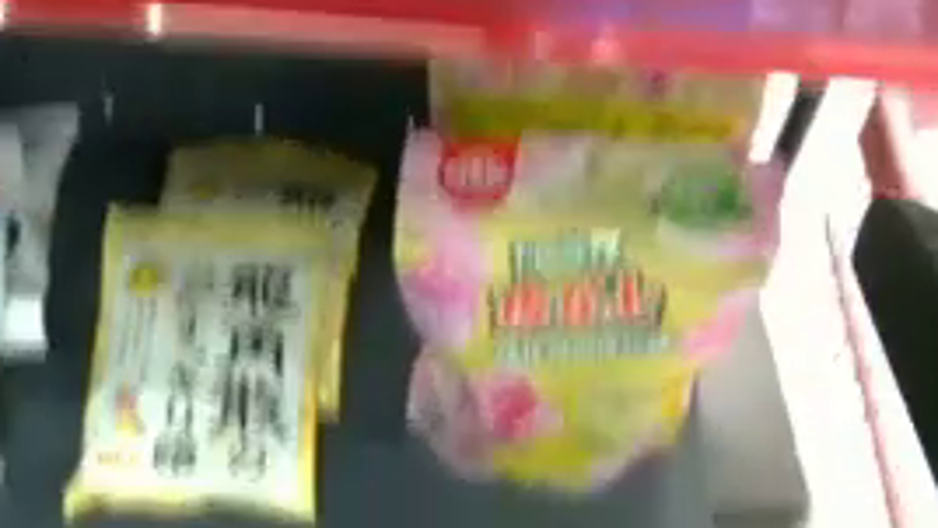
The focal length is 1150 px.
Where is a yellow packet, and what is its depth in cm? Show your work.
Pixel: (215, 358)
Edge pixels: (94, 358), (310, 377)
Size in pixels = √((310 − 94)² + (377 − 358)²) = 217 px
Actual size ≈ 12.1 cm
Distance from the camera = focal length × actual size ÷ size in pixels = 1150 × 12.1 ÷ 217 = 64.1 cm
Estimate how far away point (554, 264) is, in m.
0.53
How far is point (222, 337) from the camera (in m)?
0.64
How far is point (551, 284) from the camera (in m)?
0.53
